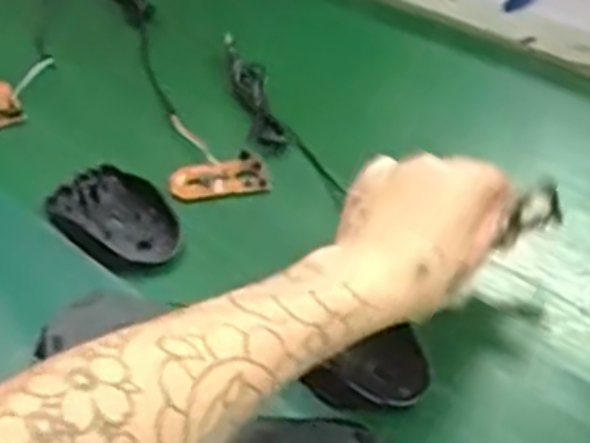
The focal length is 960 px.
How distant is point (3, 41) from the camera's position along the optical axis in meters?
0.89

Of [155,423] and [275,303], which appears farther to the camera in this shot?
[275,303]

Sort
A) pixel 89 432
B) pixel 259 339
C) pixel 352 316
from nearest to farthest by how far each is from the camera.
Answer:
pixel 89 432 < pixel 259 339 < pixel 352 316

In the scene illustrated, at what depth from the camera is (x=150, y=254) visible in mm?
626

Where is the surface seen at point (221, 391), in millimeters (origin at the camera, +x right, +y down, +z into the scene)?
(-29, 68, 381)

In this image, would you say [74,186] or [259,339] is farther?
[74,186]

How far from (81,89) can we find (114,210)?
0.30m

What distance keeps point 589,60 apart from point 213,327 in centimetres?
51.0

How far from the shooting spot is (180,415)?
36.3cm

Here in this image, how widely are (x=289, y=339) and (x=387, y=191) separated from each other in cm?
13.3

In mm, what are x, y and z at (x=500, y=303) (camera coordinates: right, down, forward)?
(129, 51, 618)

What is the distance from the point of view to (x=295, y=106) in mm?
1073

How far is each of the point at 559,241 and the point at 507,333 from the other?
0.07 m

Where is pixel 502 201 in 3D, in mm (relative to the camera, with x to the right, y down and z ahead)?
(115, -12, 544)

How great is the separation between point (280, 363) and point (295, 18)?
0.69 metres

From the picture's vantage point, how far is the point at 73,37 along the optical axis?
0.91 metres

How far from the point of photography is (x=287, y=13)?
1038 mm

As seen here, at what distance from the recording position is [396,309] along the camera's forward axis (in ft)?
1.56

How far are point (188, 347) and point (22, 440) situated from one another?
86 millimetres

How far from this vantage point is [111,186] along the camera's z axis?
2.223 feet

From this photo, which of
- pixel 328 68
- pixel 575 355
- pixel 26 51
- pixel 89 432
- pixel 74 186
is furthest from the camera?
pixel 328 68

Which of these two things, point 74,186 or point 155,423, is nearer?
point 155,423

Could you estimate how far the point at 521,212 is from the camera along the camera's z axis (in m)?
0.58
